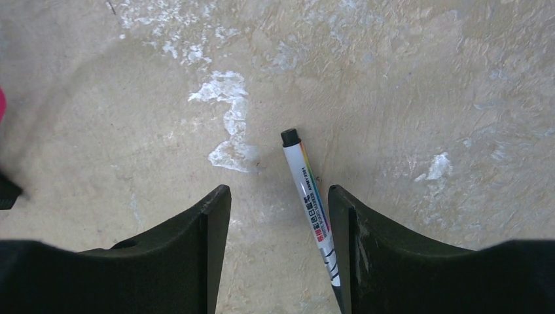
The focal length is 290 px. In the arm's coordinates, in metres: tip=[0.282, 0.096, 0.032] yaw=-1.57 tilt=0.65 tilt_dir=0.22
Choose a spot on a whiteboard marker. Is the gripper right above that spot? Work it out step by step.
Whiteboard marker: pixel (307, 196)
Where the gripper would land: (285, 198)
Offset right in the picture ≈ 0.013 m
Offset up in the picture ≈ 0.004 m
Picture right, in the arm's axes = (cos(yaw), sin(yaw)) = (cos(-1.57), sin(-1.57)) = (0.001, -1.000)
Picture up, in the arm's axes = (-sin(yaw), cos(yaw)) = (1.000, 0.001)
Move = offset right × picture right + offset up × picture up = 0.013 × (0.001, -1.000) + 0.004 × (1.000, 0.001) = (0.004, -0.013) m
Target = tip + move = (0.282, 0.096) + (0.004, -0.013) = (0.286, 0.083) m
Length of the move = √(0.004² + (-0.013)²) = 0.014 m
Lined up (within 0.02 m)? 0.014 < 0.02, so yes
